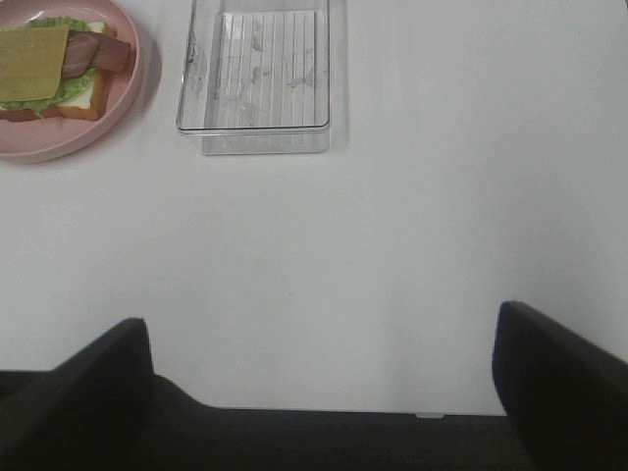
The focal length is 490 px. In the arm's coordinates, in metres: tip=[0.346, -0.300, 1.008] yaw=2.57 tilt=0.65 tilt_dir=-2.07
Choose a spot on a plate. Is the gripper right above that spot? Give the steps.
Plate: at (40, 139)
Where the gripper would land: (324, 355)
Gap right in the image ≈ -0.265 m
Gap up in the image ≈ 0.196 m
Image right, in the arm's axes = (cos(yaw), sin(yaw)) = (cos(2.57), sin(2.57)) = (-0.841, 0.541)
Image up, in the arm's axes = (-sin(yaw), cos(yaw)) = (-0.541, -0.841)
Move = gap right × image right + gap up × image up = -0.265 × (-0.841, 0.541) + 0.196 × (-0.541, -0.841) = (0.117, -0.308) m
Goal = tip + move = (0.346, -0.300) + (0.117, -0.308) = (0.463, -0.608) m
Length of the move = √(0.117² + (-0.308)²) = 0.329 m
Lined up (within 0.02 m)? 0.329 ≥ 0.02, so no
